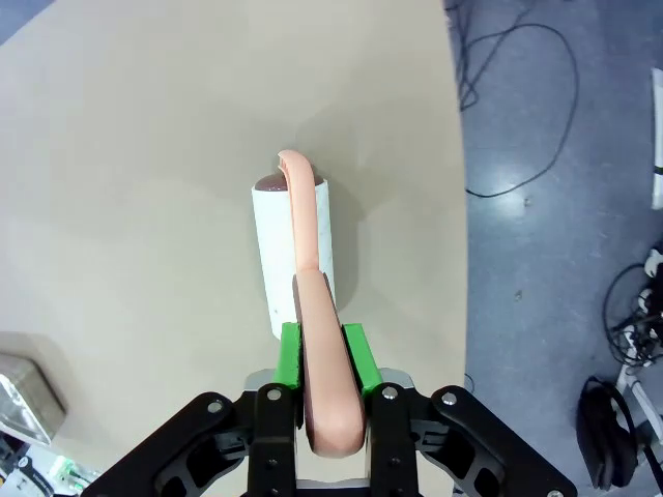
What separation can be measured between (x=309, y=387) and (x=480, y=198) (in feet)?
3.679

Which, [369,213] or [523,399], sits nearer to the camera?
[369,213]

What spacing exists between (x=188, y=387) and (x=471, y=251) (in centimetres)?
104.5

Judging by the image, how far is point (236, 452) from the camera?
4.00 inches

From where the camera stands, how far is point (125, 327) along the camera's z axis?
0.322 metres

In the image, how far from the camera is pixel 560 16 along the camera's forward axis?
83.8 centimetres

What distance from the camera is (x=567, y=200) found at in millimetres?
1064

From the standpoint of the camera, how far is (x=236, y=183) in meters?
0.254

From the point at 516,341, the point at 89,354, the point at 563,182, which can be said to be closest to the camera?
the point at 89,354

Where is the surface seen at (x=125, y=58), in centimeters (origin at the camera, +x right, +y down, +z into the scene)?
(-15.7, -14.9, 22.8)

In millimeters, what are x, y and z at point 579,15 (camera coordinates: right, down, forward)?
(784, -761, 822)

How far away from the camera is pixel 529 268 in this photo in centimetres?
117.2

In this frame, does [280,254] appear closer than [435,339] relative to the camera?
Yes

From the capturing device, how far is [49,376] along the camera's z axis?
38.3cm

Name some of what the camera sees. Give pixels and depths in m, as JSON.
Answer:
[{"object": "lint roller", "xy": [288, 250], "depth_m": 0.204}, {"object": "table", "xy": [125, 155], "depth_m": 0.257}, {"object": "floor", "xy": [585, 197], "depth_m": 1.048}]

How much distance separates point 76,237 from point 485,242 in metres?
1.139

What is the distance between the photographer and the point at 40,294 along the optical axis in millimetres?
329

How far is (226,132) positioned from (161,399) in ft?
0.934
